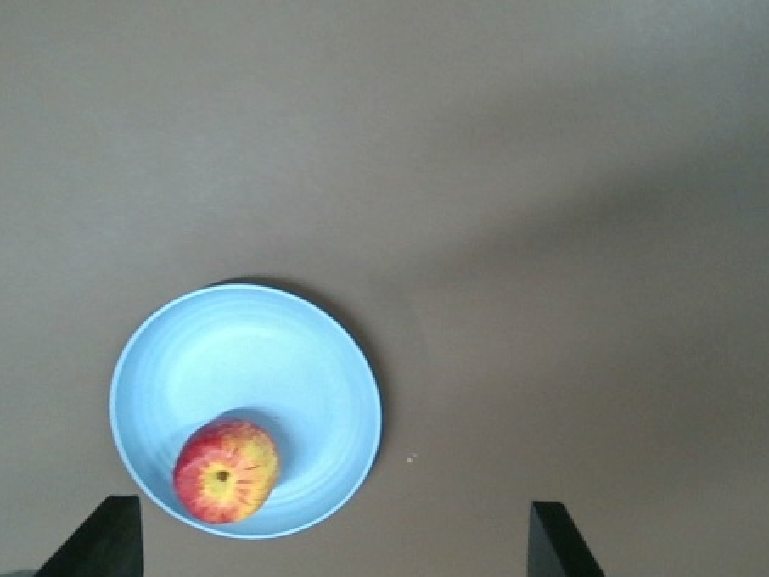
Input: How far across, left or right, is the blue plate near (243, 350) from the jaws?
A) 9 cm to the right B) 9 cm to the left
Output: B)
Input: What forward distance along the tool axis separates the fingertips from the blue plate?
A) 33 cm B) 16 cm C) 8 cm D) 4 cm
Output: A)
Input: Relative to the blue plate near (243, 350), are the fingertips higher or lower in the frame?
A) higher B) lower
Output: B)
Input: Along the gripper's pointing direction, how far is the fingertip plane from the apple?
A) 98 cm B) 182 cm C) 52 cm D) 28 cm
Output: D)
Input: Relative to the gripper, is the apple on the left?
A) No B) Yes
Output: B)
